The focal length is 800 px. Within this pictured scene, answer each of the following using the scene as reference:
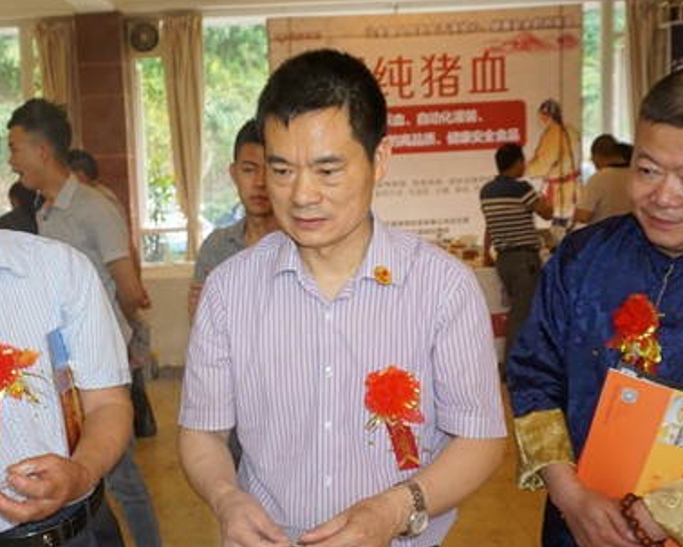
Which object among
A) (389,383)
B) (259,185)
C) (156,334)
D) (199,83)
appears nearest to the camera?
(389,383)

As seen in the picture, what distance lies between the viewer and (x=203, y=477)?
4.81ft

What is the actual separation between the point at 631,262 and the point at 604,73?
7.77 meters

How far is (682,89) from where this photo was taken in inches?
61.2

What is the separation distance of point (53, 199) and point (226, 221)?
5.26 m

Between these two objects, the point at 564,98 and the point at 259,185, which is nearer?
the point at 259,185

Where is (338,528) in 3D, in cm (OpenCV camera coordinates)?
(0, 40, 122)

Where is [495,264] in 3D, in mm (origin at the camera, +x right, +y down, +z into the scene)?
(1189, -67, 6167)

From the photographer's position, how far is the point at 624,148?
625 cm

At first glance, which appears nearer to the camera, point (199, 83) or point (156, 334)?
point (156, 334)

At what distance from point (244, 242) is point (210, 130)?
237 inches

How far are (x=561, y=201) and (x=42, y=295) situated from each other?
22.7ft

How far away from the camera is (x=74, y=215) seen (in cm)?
343

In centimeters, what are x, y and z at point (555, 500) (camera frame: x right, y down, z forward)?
(46, 48, 168)

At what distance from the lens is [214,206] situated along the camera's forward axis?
29.1 ft

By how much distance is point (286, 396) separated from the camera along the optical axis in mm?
1502

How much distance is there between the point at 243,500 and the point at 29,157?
8.45 feet

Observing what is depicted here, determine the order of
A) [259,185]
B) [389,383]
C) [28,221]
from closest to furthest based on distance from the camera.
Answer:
[389,383] → [259,185] → [28,221]

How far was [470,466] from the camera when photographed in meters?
1.43

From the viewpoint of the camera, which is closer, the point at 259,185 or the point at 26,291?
the point at 26,291

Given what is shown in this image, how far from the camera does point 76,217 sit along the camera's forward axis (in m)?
3.43

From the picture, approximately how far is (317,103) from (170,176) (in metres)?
7.65

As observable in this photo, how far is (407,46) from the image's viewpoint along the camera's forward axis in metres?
7.53
